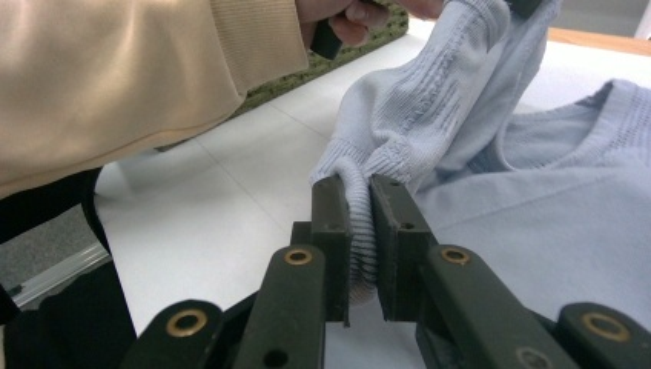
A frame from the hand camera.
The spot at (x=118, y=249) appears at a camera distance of 10.0 in.
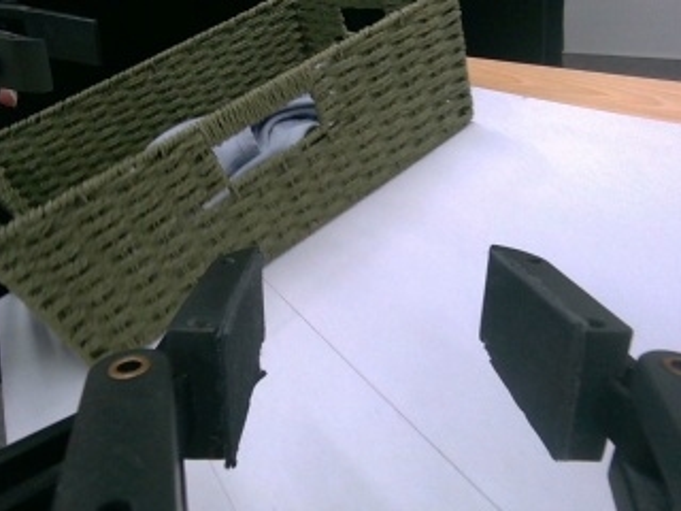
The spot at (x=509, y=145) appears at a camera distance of 15.1 in.
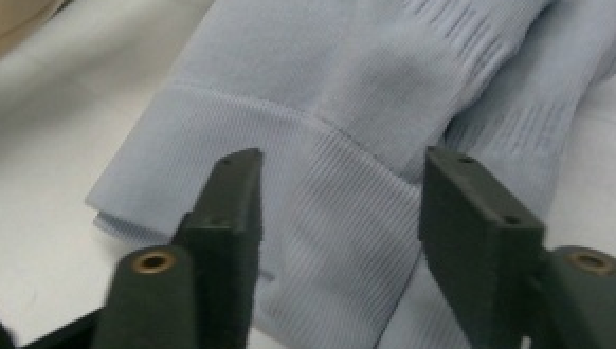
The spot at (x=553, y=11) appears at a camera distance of 6.3 in.
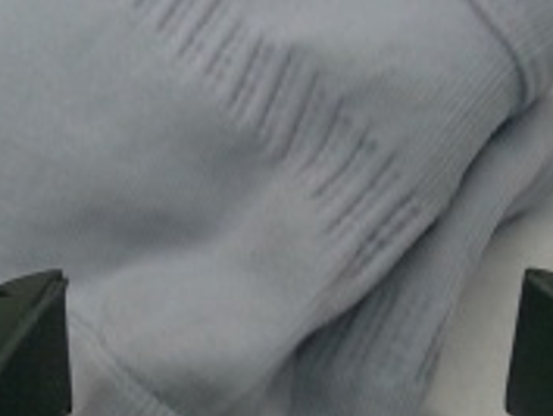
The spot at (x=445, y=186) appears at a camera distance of 4.7 in.
